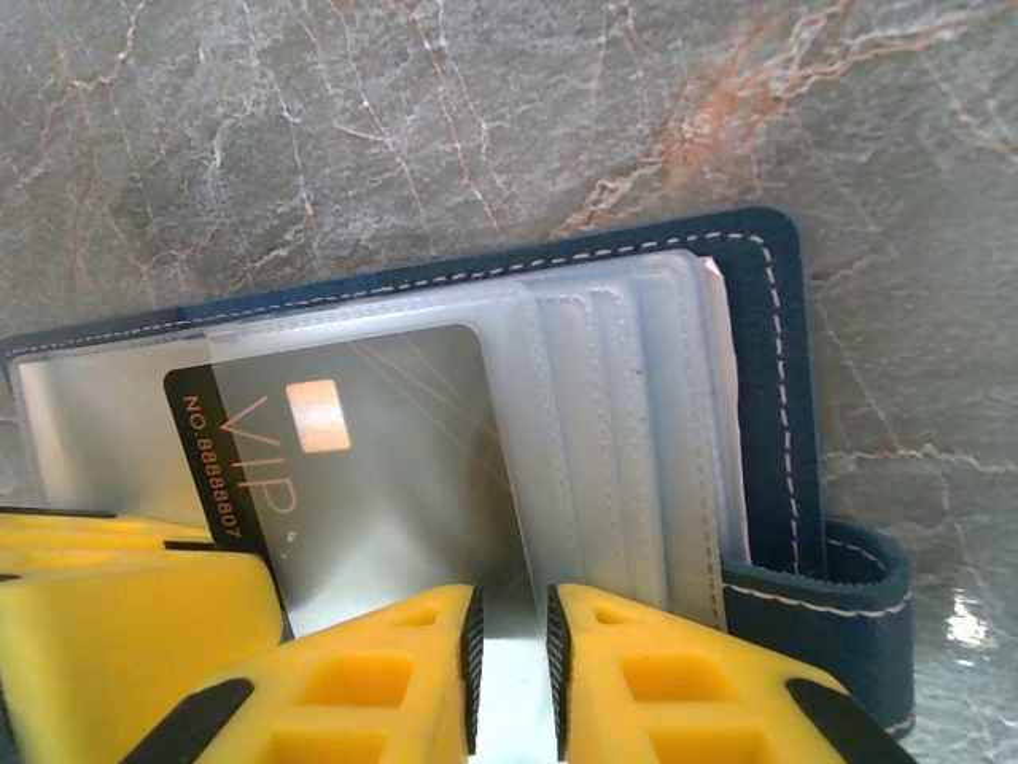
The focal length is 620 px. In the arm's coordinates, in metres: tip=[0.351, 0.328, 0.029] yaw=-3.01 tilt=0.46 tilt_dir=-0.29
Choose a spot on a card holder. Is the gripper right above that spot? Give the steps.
Card holder: pixel (780, 400)
Where the gripper would land: (517, 610)
Error right in the image ≈ 0.032 m
Error up in the image ≈ 0.036 m
Image right, in the arm's axes = (cos(yaw), sin(yaw)) = (cos(-3.01), sin(-3.01)) = (-0.991, -0.131)
Image up, in the arm's axes = (-sin(yaw), cos(yaw)) = (0.131, -0.991)
Move = error right × image right + error up × image up = 0.032 × (-0.991, -0.131) + 0.036 × (0.131, -0.991) = (-0.027, -0.040) m
New position = tip + move = (0.351, 0.328) + (-0.027, -0.040) = (0.324, 0.288) m
Distance to move = √((-0.027)² + (-0.040)²) = 0.048 m
Lined up (within 0.02 m)? 0.048 ≥ 0.02, so no
